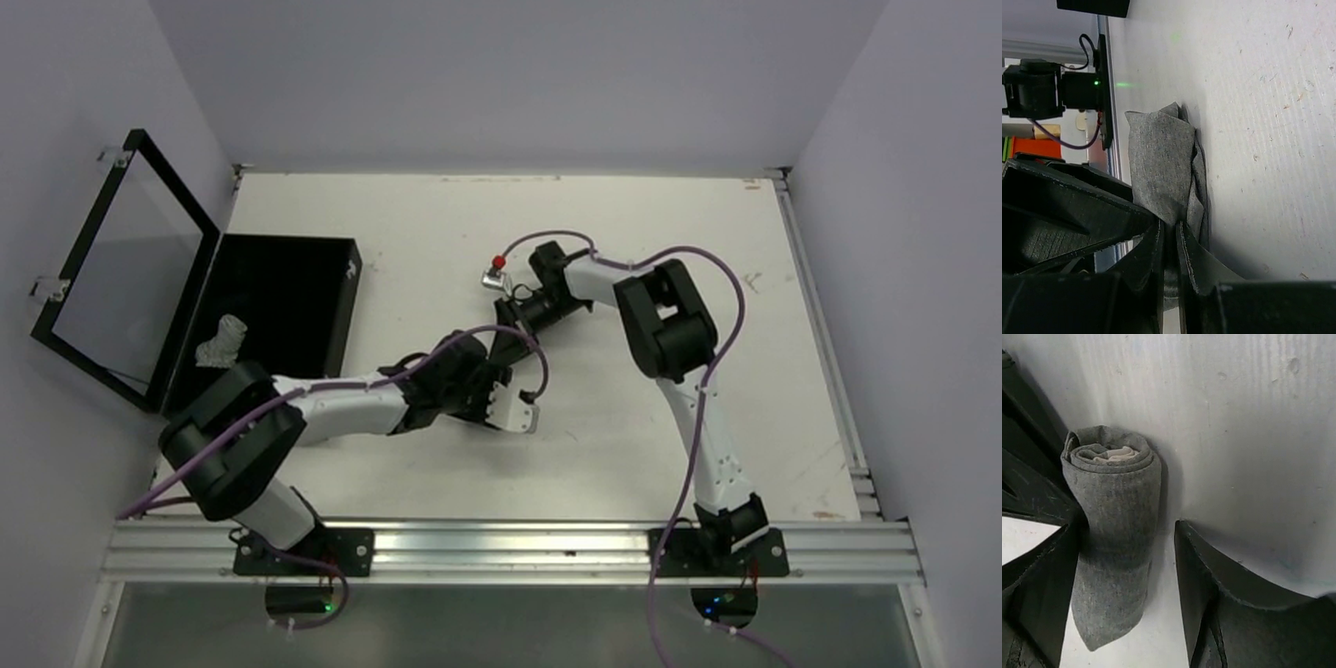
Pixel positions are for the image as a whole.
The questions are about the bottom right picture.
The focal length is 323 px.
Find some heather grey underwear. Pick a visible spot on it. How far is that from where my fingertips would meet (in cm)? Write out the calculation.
Where the fingertips would meet: at (1128, 525), depth ≈ 14.8 cm
Heather grey underwear: at (1114, 519), depth ≈ 13.2 cm
Ahead = object depth − fingertip depth = 13.2 − 14.8 = -1.6 cm
Right of the fingertips ≈ -0.5 cm
Down from the fingertips ≈ -0.5 cm
Straight-line distance = √(ahead² + right² + down²) = √((-1.6)² + (-0.5)² + (-0.5)²) = 1.7 cm
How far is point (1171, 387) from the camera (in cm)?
13.1
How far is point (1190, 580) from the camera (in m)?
0.101
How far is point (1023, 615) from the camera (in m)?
0.073
